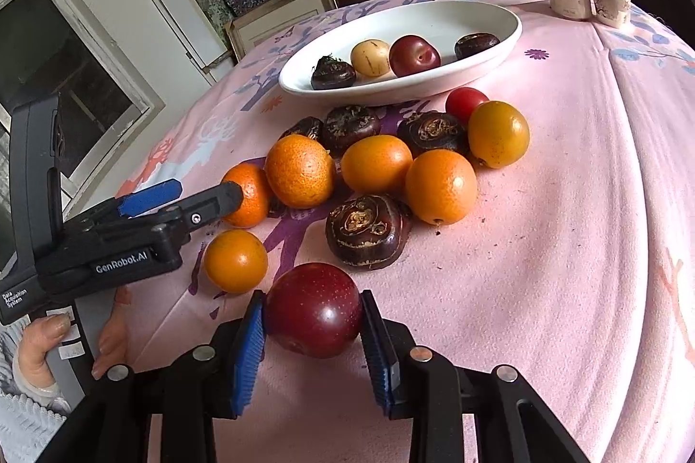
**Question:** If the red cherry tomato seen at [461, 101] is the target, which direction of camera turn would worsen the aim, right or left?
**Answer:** left

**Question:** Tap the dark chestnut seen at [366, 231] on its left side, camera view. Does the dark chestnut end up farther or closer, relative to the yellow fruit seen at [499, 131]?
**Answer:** closer

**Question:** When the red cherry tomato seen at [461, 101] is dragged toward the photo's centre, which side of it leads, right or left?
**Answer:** left

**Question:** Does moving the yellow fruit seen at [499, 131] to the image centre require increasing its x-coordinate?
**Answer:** no

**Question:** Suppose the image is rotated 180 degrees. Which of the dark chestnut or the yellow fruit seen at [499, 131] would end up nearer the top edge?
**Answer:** the dark chestnut

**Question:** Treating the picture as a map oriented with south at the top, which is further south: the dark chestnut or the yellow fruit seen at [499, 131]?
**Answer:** the yellow fruit

